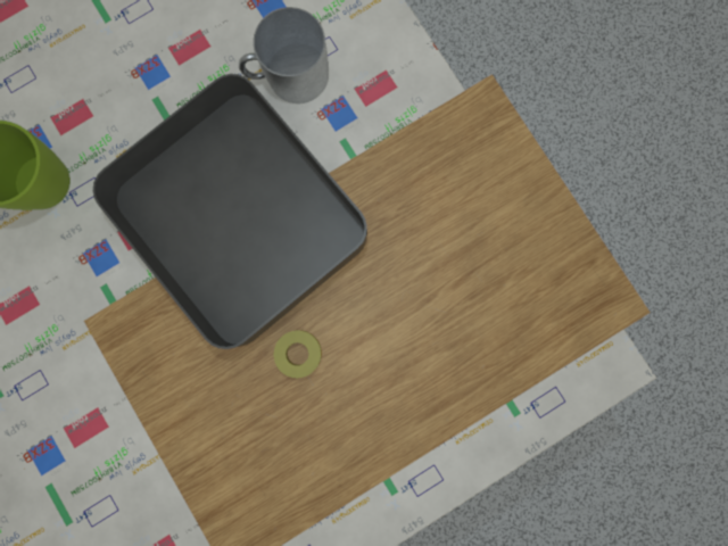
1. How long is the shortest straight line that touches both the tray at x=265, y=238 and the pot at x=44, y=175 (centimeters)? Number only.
5.7
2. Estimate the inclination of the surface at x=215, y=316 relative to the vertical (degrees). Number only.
89
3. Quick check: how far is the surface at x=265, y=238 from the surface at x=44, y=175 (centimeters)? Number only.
29.6
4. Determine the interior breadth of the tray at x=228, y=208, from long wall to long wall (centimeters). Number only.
25.9
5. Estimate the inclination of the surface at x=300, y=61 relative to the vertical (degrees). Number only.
90
